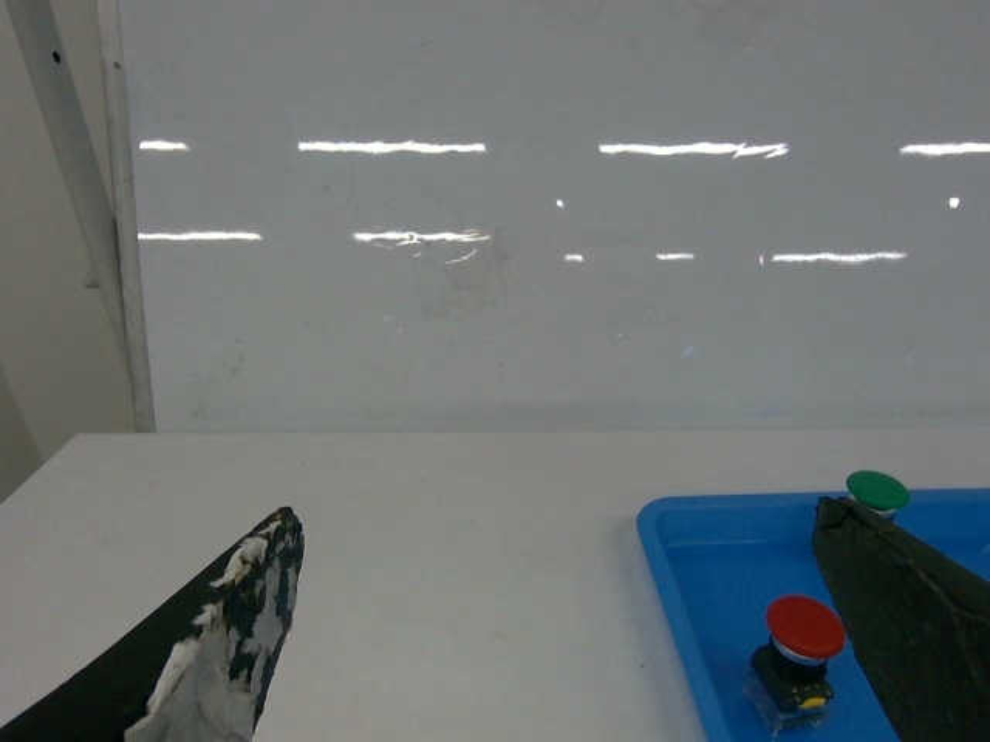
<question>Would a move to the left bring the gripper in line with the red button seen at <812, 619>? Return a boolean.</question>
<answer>false</answer>
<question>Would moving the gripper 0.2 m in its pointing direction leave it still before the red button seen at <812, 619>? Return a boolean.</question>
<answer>false</answer>
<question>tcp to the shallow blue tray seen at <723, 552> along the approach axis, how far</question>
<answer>25.7 cm</answer>
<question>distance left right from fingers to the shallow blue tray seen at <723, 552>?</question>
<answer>15.1 cm to the right</answer>
